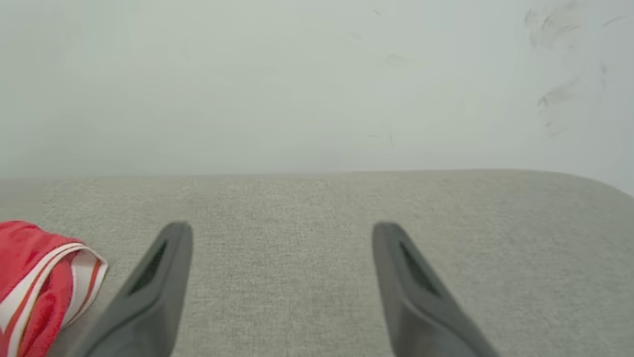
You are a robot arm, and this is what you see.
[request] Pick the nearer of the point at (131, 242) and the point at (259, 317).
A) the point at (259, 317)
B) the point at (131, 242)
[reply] A
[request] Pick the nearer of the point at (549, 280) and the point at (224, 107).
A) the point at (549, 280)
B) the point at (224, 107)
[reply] A
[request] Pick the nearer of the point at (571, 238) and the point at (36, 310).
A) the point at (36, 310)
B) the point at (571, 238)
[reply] A
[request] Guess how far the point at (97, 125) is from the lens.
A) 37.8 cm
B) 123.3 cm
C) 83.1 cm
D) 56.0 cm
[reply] D
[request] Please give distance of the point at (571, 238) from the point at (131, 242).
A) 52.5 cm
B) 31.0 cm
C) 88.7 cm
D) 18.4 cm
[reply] B
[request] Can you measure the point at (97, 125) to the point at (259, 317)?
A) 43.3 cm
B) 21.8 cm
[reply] A
